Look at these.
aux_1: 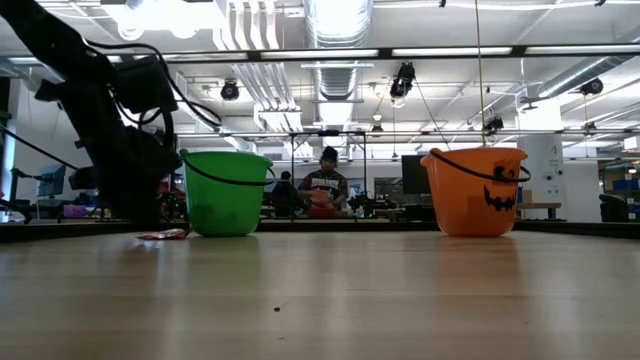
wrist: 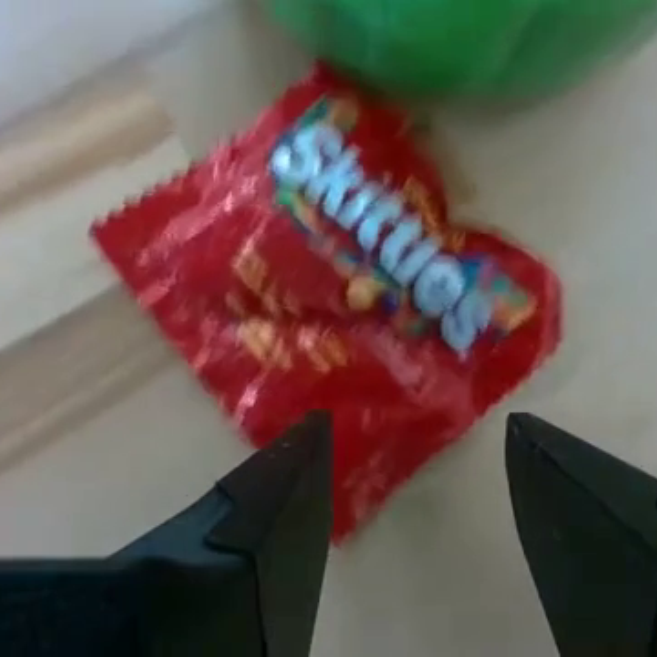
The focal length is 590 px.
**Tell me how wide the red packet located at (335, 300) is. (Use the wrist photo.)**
It's about 8.0cm across.

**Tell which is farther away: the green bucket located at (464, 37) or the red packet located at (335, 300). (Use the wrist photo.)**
Probably the red packet.

